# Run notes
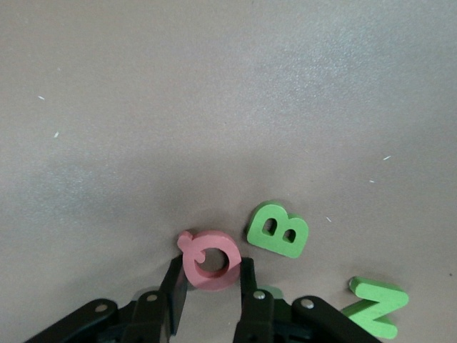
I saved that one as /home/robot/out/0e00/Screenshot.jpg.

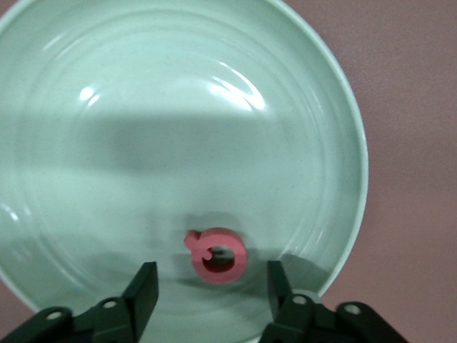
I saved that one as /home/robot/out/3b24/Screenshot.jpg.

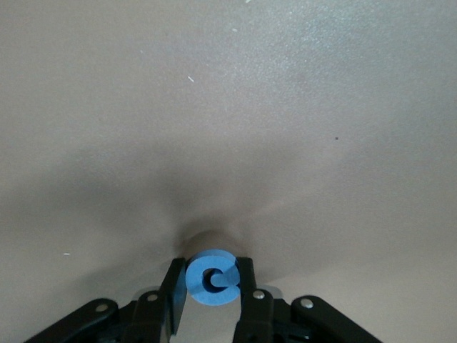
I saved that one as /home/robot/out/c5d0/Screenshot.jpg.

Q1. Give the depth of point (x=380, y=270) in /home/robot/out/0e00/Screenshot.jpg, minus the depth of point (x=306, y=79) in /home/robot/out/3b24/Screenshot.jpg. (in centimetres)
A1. 2.9cm

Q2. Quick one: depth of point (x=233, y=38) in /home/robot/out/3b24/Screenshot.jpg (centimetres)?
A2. 13.4cm

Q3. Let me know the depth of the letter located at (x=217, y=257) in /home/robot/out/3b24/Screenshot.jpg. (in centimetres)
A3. 16.1cm

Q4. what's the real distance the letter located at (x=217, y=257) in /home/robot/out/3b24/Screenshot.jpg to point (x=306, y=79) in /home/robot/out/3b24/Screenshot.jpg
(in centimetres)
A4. 10.7cm

